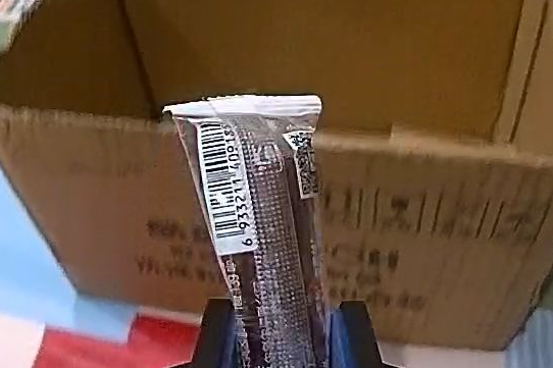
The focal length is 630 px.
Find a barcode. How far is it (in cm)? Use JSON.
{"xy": [222, 186], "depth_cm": 10.7}
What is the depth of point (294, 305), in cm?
10.7
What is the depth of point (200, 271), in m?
0.275
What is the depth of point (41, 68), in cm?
27.3
